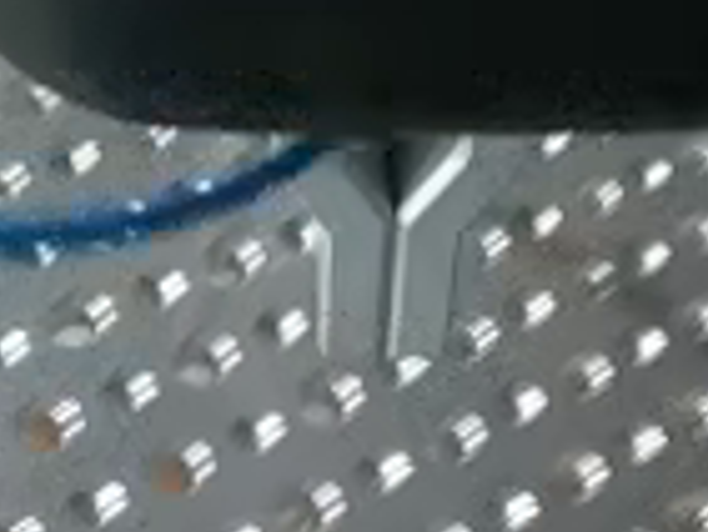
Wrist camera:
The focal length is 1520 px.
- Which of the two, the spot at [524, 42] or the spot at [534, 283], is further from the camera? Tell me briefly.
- The spot at [534, 283].
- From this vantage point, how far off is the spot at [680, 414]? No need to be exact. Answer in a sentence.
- Its depth is about 25 cm.
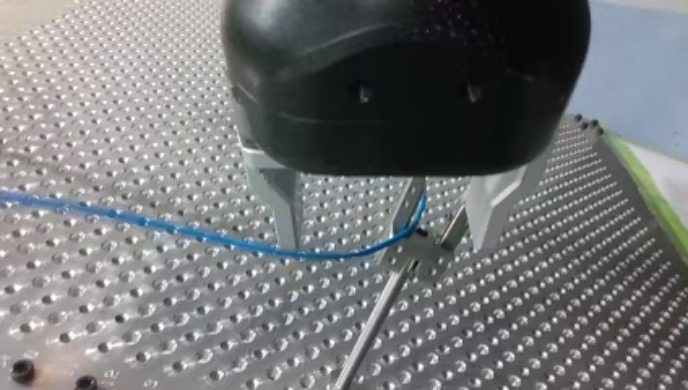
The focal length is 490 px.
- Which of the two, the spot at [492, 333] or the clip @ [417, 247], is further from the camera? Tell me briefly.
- The spot at [492, 333].
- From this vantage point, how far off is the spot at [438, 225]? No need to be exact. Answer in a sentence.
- Its depth is about 46 cm.
